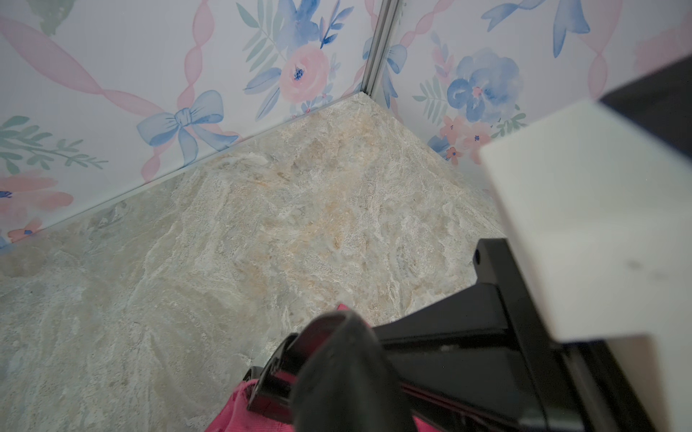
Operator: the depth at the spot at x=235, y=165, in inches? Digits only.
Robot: 18.9
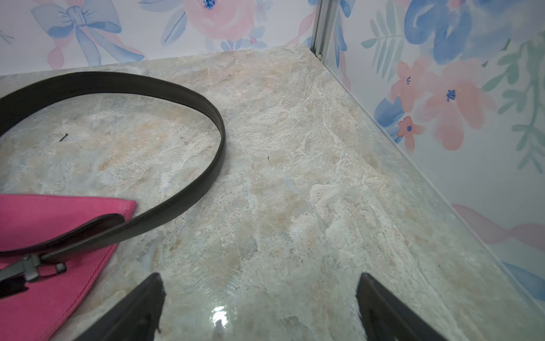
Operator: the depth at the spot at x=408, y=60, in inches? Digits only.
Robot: 12.6
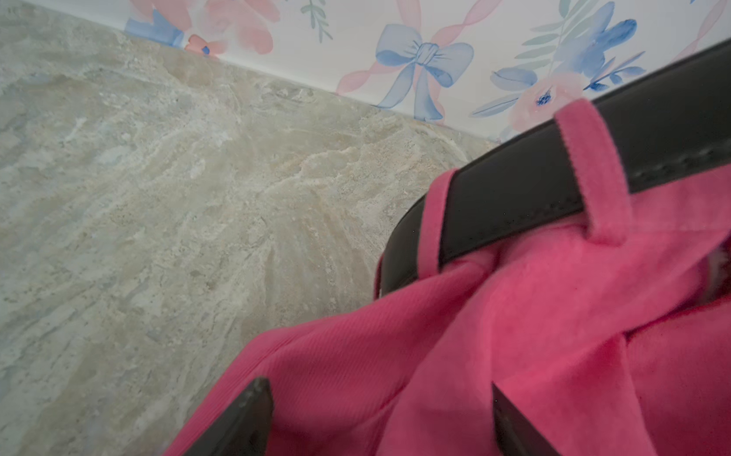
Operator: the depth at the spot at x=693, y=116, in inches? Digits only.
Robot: 2.7
